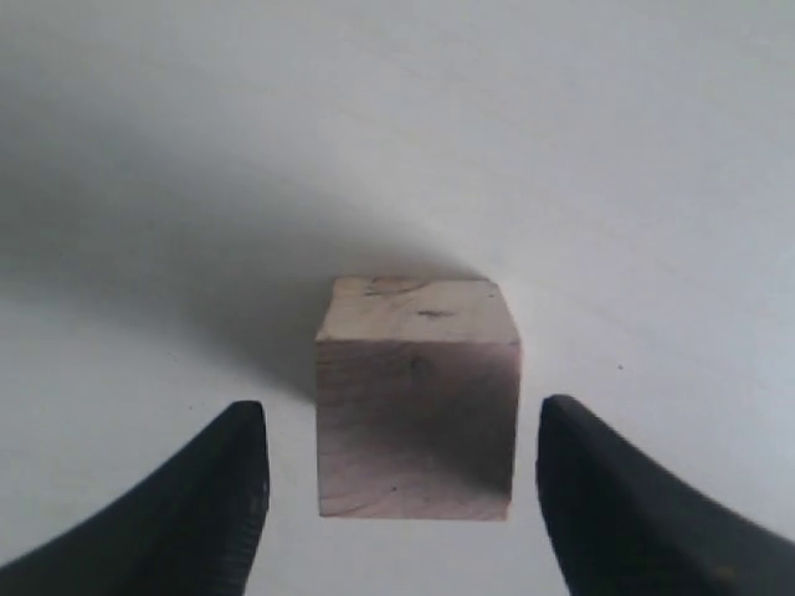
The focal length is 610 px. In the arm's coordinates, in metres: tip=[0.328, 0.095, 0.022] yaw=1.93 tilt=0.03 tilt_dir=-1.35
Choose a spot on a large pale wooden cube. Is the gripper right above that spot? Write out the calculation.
Large pale wooden cube: pixel (417, 356)
Going straight down, the gripper lands at: (403, 446)
Offset right in the image ≈ 0.002 m
Offset up in the image ≈ 0.020 m
Image right, in the arm's axes = (cos(yaw), sin(yaw)) = (cos(1.93), sin(1.93)) = (-0.352, 0.936)
Image up, in the arm's axes = (-sin(yaw), cos(yaw)) = (-0.936, -0.352)
Move = offset right × image right + offset up × image up = 0.002 × (-0.352, 0.936) + 0.020 × (-0.936, -0.352) = (-0.019, -0.005) m
Goal = tip + move = (0.328, 0.095) + (-0.019, -0.005) = (0.309, 0.090) m
Length of the move = √((-0.019)² + (-0.005)²) = 0.01965 m
Lined up (within 0.02 m)? 0.01965 < 0.02, so yes
